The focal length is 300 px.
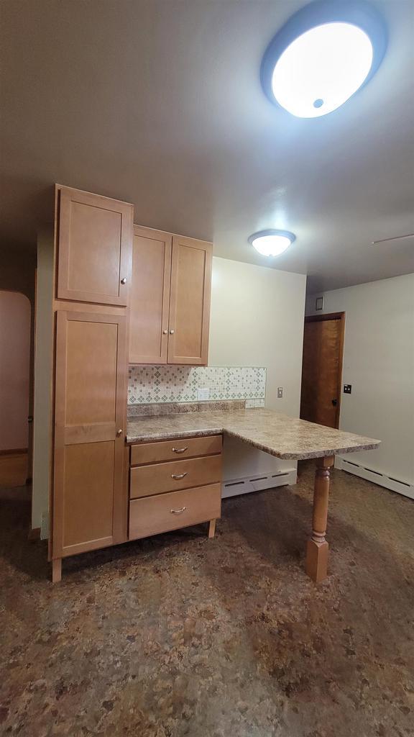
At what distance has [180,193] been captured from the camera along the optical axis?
1850 mm

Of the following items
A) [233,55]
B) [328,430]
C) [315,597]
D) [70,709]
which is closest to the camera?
[233,55]

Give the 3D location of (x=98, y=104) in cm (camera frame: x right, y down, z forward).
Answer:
(-43, -104, 119)

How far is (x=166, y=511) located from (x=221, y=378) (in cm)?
137

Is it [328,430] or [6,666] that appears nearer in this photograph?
[6,666]

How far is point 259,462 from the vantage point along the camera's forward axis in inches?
128

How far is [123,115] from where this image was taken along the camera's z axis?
4.08ft

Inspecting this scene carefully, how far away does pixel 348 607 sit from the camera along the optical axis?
1754mm

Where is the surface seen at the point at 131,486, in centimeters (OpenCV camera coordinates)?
(-50, 78, 200)

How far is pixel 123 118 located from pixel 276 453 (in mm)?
1745

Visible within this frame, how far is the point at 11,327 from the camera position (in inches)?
164

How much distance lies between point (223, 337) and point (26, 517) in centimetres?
238

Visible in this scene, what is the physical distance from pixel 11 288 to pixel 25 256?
14.3 inches

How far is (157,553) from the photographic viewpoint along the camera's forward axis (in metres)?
2.18

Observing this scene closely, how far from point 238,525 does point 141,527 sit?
924mm

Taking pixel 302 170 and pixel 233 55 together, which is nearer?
pixel 233 55

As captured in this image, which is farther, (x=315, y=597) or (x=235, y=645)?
(x=315, y=597)

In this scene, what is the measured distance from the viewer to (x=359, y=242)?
2488mm

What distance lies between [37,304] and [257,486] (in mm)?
2723

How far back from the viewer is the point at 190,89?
1.11 metres

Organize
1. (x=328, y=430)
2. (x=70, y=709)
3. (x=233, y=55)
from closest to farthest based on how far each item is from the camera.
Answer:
1. (x=233, y=55)
2. (x=70, y=709)
3. (x=328, y=430)

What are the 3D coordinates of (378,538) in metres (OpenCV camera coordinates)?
(1.39, 1.38, 2.44)

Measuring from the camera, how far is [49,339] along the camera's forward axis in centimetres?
229
